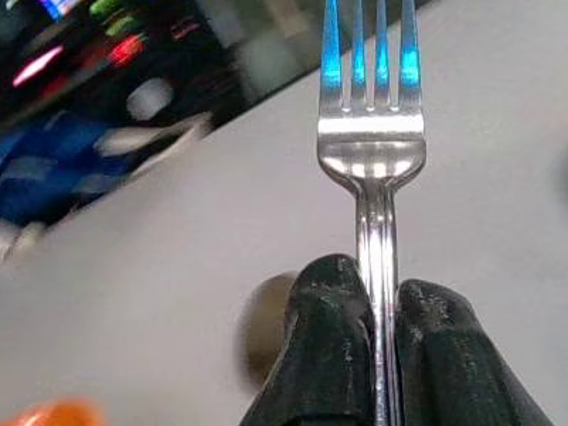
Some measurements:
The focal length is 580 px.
How far does the camera sit from the fork at pixel (368, 129)? In meters, please.
=> 0.13 m
Seen from the camera, which is farther off, the surface at (262, 304) or the surface at (439, 299)?
=> The surface at (262, 304)
Compare the depth of the surface at (163, 153) and the surface at (422, 409). Which is farther?
=> The surface at (163, 153)
